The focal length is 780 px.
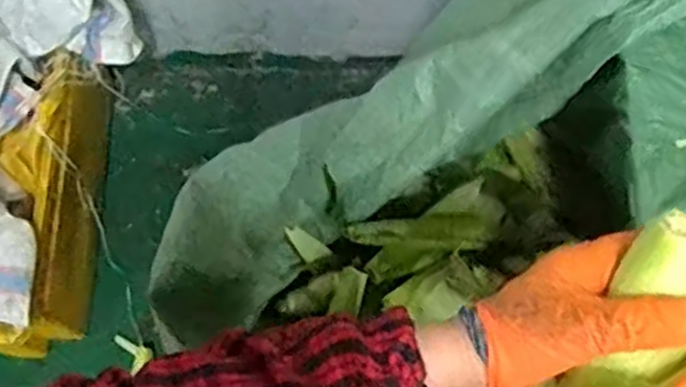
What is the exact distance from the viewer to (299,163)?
88.4 cm

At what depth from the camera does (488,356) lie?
404 millimetres

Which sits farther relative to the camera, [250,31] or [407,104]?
[250,31]

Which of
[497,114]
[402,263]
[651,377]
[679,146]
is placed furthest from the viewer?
[402,263]

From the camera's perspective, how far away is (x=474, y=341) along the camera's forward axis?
41.2 cm

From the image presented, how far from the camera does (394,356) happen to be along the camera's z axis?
40.2 cm

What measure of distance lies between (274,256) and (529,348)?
1.712 feet

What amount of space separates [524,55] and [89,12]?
2.527 feet

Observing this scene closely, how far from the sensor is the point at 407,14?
135.8 cm

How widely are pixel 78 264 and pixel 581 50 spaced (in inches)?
38.65

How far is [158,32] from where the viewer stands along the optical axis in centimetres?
146.2

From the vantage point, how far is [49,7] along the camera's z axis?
4.027 ft

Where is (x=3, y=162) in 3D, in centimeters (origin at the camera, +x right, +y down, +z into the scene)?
(-54.5, -4.8, 126.8)

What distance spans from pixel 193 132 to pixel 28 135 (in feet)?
1.144

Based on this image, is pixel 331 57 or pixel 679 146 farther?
pixel 331 57

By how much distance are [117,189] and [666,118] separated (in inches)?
44.29

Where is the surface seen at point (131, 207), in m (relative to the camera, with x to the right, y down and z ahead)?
(-0.408, 0.029, 1.511)

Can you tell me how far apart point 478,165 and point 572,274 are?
2.341 feet

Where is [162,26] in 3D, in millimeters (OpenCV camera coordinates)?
(-328, -300, 1450)

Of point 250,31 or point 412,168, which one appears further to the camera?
point 250,31

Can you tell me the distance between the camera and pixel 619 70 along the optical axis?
68.6 cm

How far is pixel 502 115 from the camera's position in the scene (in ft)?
2.537

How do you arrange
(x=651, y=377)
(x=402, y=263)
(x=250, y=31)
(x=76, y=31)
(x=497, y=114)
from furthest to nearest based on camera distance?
(x=250, y=31)
(x=76, y=31)
(x=402, y=263)
(x=497, y=114)
(x=651, y=377)
